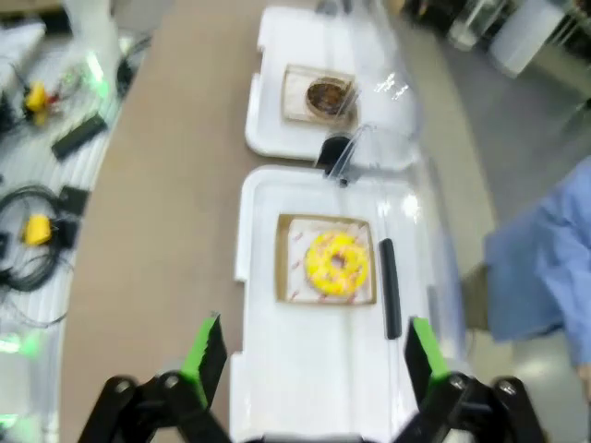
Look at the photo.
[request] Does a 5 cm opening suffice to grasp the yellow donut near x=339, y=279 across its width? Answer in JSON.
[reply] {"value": false}
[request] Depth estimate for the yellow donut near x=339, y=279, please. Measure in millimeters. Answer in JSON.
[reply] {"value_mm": 457}
